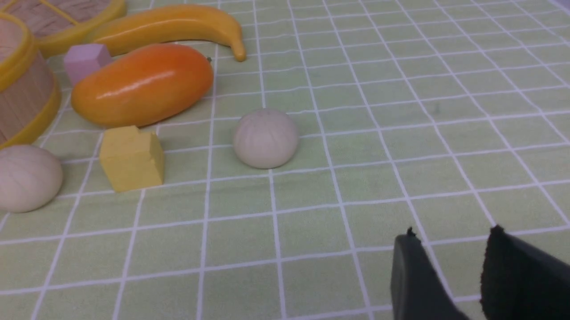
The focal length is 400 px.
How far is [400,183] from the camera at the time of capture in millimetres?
304

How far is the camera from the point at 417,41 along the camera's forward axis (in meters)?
0.465

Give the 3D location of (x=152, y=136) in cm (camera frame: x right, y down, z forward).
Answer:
(-10.7, -2.4, 30.6)

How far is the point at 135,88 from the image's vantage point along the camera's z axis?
0.343 metres

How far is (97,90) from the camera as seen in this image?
340 mm

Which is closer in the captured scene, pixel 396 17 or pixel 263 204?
pixel 263 204

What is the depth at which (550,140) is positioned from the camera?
0.332 meters

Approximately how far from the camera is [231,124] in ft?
1.204

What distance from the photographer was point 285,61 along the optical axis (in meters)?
0.447

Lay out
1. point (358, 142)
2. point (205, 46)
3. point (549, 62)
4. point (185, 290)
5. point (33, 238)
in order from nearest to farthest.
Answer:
point (185, 290), point (33, 238), point (358, 142), point (549, 62), point (205, 46)

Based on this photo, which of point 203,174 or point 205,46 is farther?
point 205,46

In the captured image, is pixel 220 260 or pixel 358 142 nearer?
pixel 220 260

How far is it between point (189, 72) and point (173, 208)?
13.1cm

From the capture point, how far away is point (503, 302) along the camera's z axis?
0.338ft

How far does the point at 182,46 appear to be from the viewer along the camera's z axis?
0.374 m

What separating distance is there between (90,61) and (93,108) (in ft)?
0.271

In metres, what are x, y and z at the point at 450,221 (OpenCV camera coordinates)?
(0.107, 0.037, 0.277)

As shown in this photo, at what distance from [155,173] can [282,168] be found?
9.7 cm

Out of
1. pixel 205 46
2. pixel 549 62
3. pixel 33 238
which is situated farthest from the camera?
pixel 205 46

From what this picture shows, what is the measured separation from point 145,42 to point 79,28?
92 millimetres

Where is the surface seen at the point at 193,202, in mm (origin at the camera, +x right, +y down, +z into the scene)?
(-74, 26, 300)

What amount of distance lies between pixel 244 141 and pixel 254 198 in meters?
0.044
